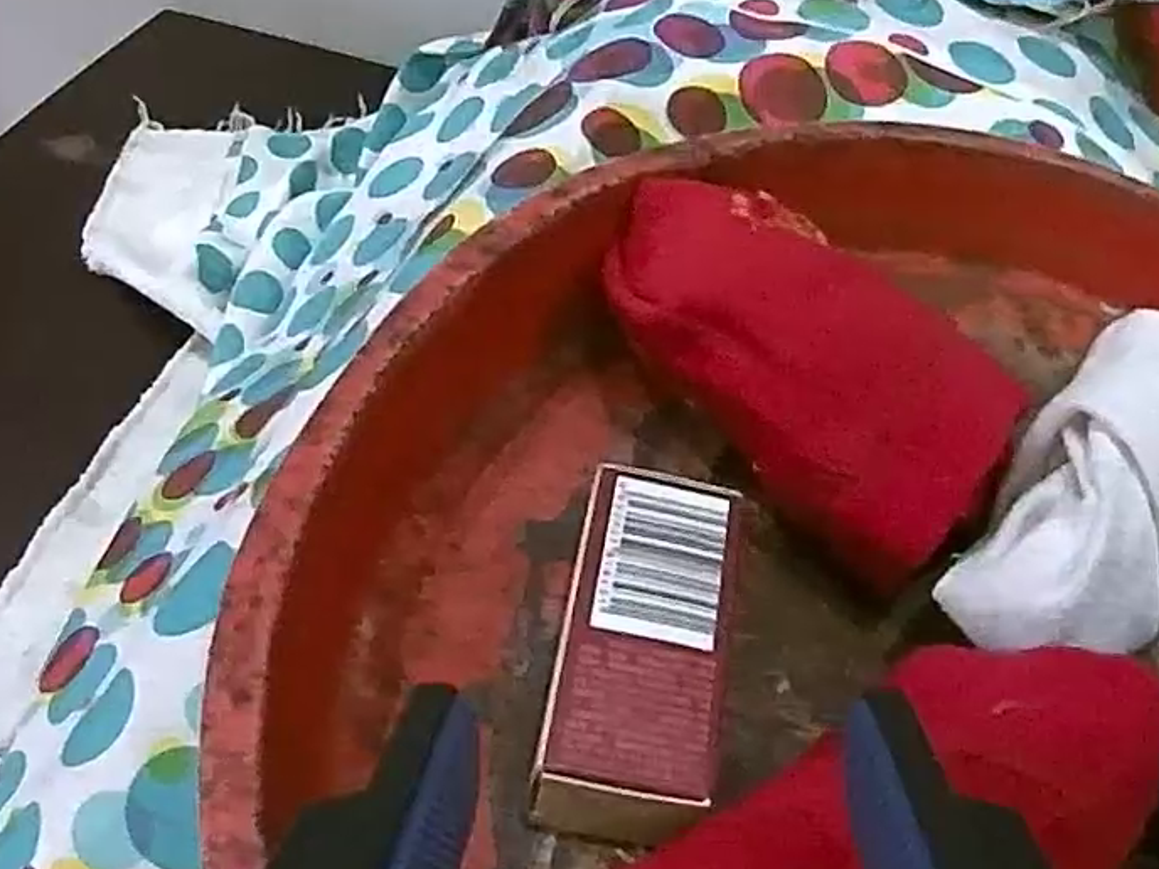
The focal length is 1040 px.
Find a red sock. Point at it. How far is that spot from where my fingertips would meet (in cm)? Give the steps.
Where the fingertips would meet: at (655, 700), depth ≈ 13.1 cm
Red sock: at (876, 421), depth ≈ 19.3 cm
Forward = object depth − fingertip depth = 19.3 − 13.1 = 6.2 cm
Right of the fingertips ≈ 4.2 cm
Down from the fingertips ≈ -3.6 cm
Distance = √(forward² + right² + down²) = √(6.2² + 4.2² + (-3.6)²) = 8.3 cm
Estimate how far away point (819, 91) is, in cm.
30.8
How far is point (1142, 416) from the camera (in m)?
0.183
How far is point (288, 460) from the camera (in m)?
0.173
